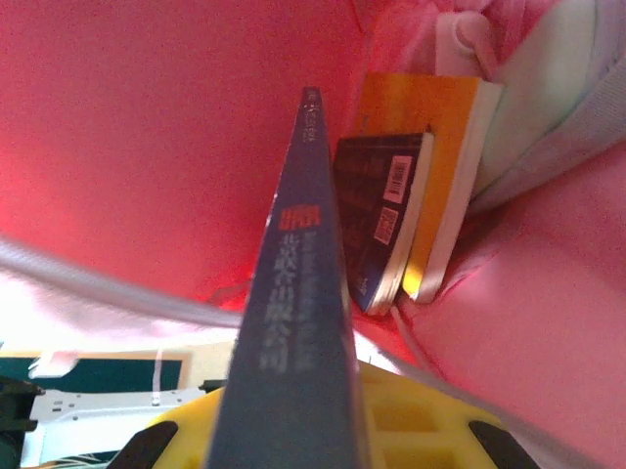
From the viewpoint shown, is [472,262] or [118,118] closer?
[472,262]

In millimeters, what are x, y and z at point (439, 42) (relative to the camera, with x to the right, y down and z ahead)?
(91, -141, 276)

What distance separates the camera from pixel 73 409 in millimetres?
432

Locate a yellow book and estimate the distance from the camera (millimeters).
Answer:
[440,147], 233 millimeters

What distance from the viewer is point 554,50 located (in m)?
0.159

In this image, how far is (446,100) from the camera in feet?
0.750

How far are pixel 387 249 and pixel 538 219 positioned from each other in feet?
0.312

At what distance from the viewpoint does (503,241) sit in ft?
0.736

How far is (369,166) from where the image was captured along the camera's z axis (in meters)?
0.317

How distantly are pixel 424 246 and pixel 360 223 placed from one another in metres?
0.080

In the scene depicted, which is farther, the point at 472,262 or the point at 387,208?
the point at 387,208

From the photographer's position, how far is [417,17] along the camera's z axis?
318 mm

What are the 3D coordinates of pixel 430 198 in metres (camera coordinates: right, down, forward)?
(0.073, -0.025, 0.240)

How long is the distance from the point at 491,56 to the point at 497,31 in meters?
0.016

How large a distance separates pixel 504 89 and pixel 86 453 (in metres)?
0.523

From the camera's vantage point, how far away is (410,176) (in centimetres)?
25.3

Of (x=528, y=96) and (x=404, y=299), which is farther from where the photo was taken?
(x=404, y=299)

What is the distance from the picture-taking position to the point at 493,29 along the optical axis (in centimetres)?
25.4
